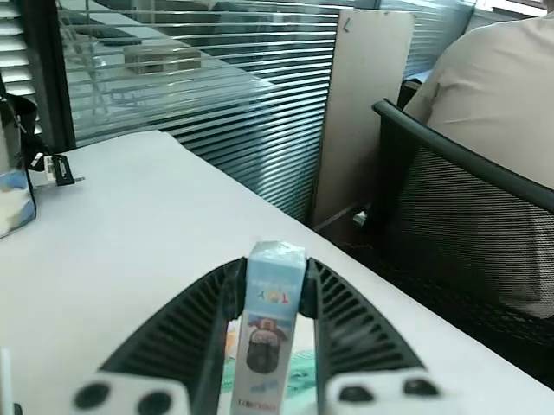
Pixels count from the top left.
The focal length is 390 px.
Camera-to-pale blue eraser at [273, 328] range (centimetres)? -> 13.5cm
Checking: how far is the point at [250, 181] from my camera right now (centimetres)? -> 115.3cm
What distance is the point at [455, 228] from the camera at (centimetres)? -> 65.0cm
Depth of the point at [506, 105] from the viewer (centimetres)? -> 67.8cm
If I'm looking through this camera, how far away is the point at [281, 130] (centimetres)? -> 115.9cm
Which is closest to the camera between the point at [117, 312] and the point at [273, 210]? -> the point at [117, 312]
